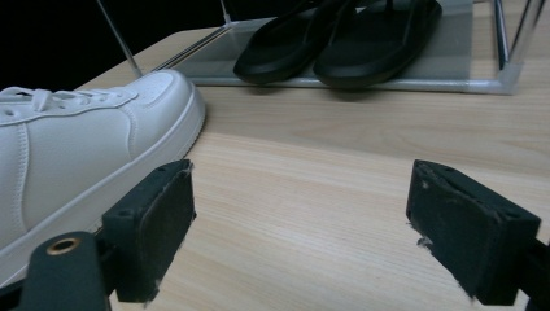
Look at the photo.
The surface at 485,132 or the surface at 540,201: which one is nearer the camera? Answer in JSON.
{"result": "surface at 540,201"}
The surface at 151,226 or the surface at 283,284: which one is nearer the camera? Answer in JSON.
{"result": "surface at 151,226"}
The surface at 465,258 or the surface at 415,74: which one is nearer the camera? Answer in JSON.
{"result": "surface at 465,258"}
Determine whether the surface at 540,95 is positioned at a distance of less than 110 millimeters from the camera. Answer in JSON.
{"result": false}
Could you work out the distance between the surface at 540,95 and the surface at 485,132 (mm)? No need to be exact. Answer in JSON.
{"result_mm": 67}
